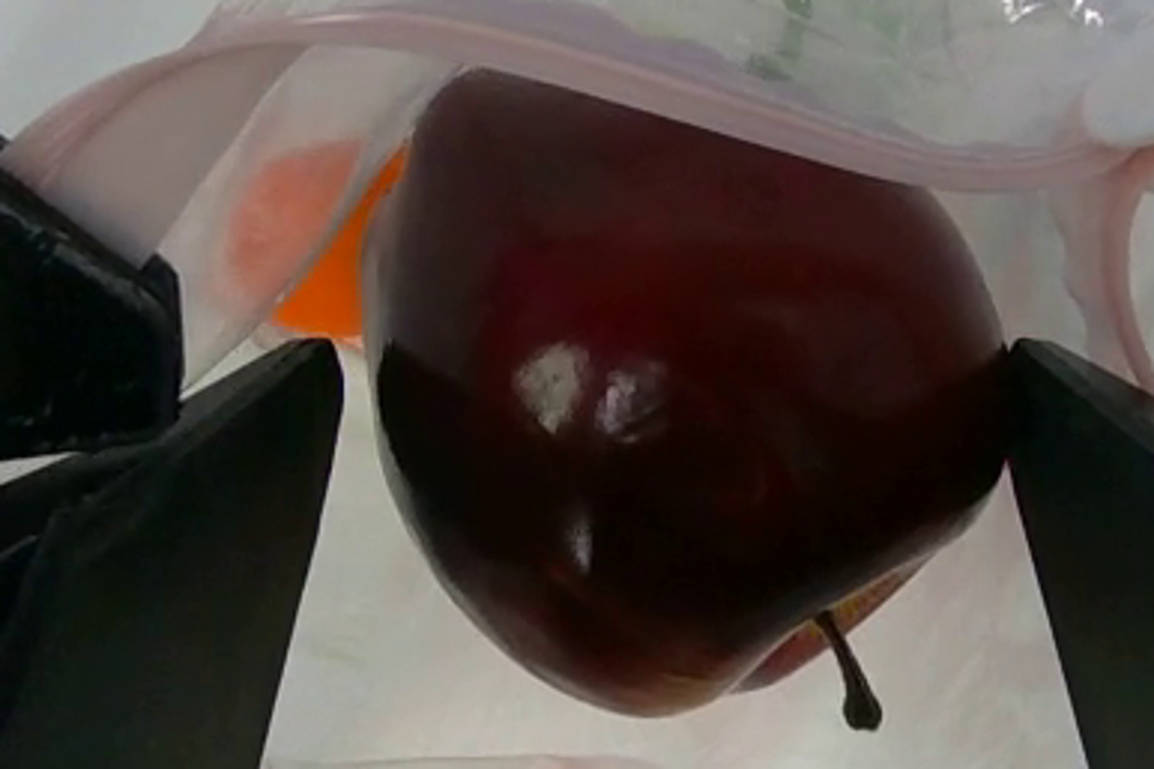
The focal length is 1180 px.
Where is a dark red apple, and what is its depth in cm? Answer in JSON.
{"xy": [689, 402], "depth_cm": 11.5}
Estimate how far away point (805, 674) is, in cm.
34.4
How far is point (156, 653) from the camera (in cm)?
9.8
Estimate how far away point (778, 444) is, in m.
0.117
